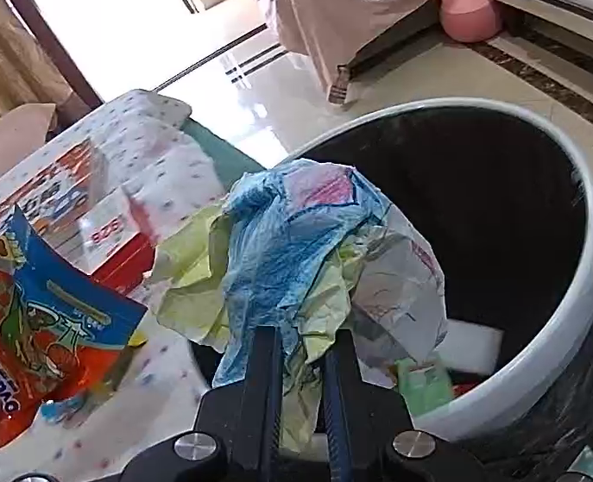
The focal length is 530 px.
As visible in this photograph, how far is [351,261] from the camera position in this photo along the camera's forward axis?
11.7cm

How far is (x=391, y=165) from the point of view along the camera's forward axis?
12.33 inches

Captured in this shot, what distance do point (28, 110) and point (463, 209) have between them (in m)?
2.137

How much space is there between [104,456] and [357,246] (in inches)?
8.20

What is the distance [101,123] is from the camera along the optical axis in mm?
661

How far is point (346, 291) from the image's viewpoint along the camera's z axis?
114 mm

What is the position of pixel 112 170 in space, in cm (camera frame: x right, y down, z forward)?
(-18.7, -7.0, 51.6)

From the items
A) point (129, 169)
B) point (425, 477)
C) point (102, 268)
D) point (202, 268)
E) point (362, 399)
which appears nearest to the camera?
point (425, 477)

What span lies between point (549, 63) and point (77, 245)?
1.149 m

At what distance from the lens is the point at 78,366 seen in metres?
0.163

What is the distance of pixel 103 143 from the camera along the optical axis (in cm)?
59.8

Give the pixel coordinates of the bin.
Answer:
[421, 373]

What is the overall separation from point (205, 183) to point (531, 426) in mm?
341

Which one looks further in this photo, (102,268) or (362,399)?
(102,268)

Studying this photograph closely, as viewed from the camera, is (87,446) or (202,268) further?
(87,446)

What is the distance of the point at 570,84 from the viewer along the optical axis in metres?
1.037

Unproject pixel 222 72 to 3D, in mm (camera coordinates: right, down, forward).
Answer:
(-328, -739, 2248)

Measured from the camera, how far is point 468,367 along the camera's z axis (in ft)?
0.956
